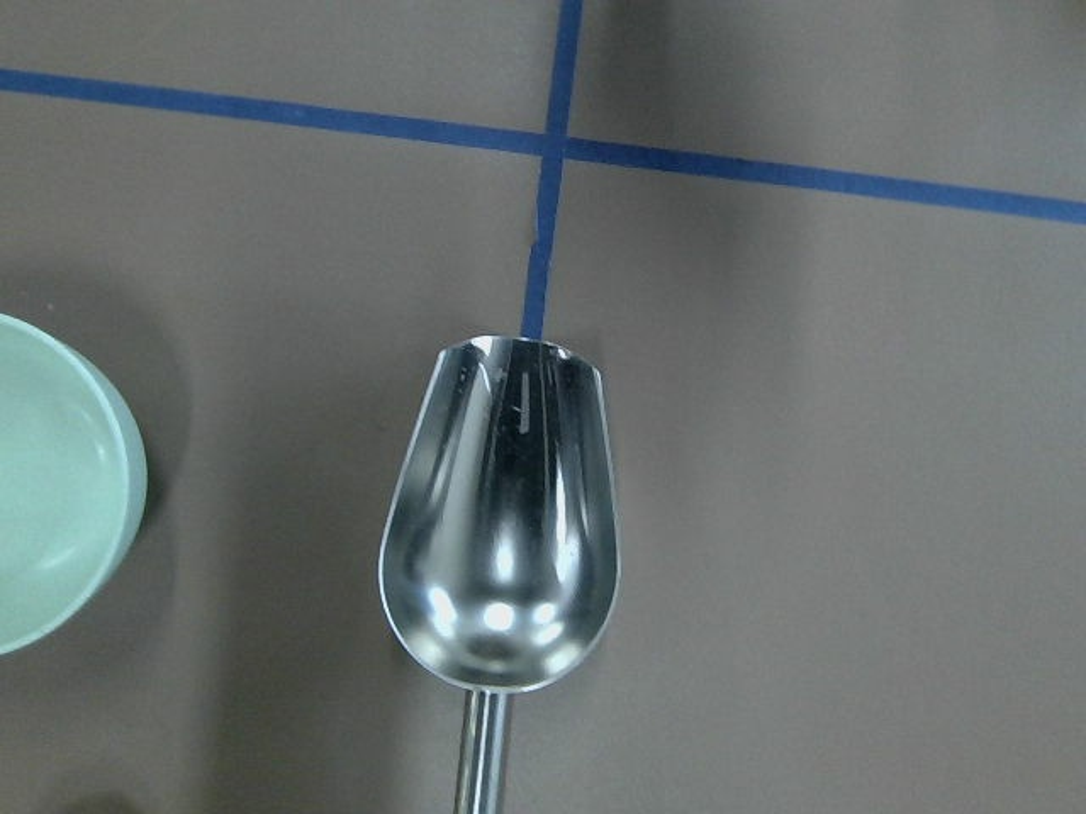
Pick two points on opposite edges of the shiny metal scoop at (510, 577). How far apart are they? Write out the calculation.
Actual size ≈ 9.9 cm
Edges: (382, 552), (613, 598)
Size in the image = √((613 − 382)² + (598 − 552)²) = 236 px
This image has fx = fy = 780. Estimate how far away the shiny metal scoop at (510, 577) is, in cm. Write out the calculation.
Depth = focal length × actual size / size in the image = 780 × 9.9 / 236 = 32.7 cm
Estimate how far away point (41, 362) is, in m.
0.336
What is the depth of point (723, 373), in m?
0.362
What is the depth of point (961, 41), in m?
0.365
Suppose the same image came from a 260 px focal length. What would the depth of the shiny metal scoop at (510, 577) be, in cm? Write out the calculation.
Depth = focal length × actual size / size in the image = 260 × 9.9 / 236 = 10.9 cm
